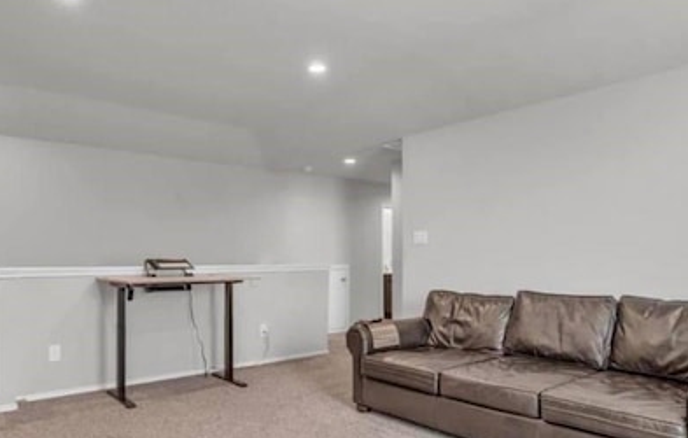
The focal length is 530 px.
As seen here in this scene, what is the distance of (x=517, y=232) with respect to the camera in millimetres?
4164

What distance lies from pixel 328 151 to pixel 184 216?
173cm

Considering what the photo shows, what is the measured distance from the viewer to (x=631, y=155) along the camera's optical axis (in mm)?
3579

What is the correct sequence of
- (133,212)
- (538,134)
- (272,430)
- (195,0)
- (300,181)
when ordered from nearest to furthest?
1. (195,0)
2. (272,430)
3. (538,134)
4. (133,212)
5. (300,181)

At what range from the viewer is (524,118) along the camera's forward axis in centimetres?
418

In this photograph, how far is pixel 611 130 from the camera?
369 centimetres

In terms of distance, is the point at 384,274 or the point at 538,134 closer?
the point at 538,134

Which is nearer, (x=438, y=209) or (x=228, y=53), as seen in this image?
(x=228, y=53)

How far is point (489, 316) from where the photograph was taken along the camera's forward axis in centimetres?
380

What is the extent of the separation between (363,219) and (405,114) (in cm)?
321

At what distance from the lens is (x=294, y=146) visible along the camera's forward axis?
5809mm

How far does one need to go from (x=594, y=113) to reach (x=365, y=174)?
12.5ft

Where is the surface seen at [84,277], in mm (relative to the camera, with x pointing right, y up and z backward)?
(-2071, -471, -4186)

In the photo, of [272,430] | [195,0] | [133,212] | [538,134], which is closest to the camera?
[195,0]

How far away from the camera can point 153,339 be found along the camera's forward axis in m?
4.51

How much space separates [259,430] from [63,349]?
1.85 meters

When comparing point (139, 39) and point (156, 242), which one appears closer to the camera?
point (139, 39)

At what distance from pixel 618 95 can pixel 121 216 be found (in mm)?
4502

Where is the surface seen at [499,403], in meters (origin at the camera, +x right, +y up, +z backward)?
(0.84, -1.00, -2.86)

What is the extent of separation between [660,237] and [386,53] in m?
2.10

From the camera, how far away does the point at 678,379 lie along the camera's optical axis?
2.89 meters

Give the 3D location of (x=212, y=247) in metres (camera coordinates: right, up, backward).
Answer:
(-1.50, -0.34, -6.04)

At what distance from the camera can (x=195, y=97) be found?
172 inches
